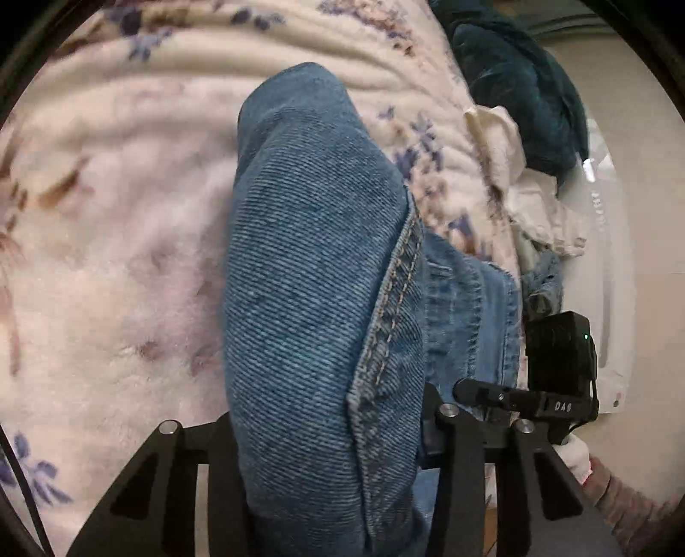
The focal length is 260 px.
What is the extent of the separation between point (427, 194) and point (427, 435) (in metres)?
0.245

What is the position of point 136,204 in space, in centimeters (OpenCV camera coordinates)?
(-9.8, -4.0, 9.1)

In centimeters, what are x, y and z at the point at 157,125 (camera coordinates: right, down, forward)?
(-9.8, -8.6, 9.2)

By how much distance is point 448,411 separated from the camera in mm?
74

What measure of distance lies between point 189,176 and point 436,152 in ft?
0.921

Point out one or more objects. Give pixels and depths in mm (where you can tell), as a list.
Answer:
- cream floral fleece blanket [107,256]
- blue denim pants [317,300]
- dark teal garment [513,86]
- cream cloth [505,142]: 356 mm

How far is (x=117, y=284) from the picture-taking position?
0.282 feet

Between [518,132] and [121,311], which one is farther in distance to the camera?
[518,132]

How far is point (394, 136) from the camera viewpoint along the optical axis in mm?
230

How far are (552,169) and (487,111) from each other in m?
0.335

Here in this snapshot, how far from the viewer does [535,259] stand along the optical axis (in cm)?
48.0

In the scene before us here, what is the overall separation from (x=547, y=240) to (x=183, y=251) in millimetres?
734

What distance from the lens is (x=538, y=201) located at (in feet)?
1.654

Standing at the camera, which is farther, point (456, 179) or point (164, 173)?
point (456, 179)

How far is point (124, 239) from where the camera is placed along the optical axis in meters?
0.088

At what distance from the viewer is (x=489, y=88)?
35.3cm

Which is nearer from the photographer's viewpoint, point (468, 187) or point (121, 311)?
point (121, 311)

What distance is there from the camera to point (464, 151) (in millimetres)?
333
